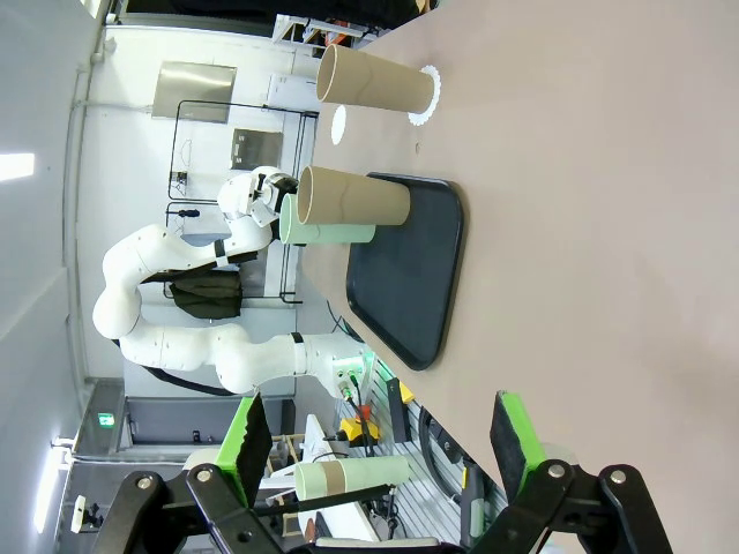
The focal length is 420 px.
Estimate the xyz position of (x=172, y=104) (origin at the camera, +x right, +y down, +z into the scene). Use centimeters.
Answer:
(-198.8, -186.7, 357.1)

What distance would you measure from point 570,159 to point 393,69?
0.308 meters

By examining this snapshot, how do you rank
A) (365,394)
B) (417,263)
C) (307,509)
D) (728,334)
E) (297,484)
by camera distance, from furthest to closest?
(365,394)
(297,484)
(307,509)
(417,263)
(728,334)

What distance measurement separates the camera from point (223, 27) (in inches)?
138.43

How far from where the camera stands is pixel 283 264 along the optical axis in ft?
14.850

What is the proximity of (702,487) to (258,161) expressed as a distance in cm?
437.4

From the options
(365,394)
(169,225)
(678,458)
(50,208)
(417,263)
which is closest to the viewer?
(678,458)

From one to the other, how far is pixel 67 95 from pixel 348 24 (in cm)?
259.7

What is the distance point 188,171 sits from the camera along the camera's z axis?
383.4 centimetres

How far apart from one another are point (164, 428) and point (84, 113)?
12.373 feet

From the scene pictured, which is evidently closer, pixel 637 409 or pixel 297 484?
pixel 637 409

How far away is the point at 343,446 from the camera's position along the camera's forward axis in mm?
1069

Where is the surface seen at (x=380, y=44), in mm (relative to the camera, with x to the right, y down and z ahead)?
(18, -492, 736)

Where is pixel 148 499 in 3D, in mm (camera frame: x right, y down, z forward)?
(-57, 53, 87)

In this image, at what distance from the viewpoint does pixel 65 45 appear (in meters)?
2.395

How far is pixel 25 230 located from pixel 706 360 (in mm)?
3685

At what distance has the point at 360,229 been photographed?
71.9 centimetres

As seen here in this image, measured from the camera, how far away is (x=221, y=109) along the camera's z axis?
3773mm

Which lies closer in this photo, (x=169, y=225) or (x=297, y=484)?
(x=297, y=484)

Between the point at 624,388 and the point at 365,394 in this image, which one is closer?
the point at 624,388

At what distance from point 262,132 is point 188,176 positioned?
0.880 metres

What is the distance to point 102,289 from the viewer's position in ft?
12.456

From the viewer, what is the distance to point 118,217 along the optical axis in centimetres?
368.0
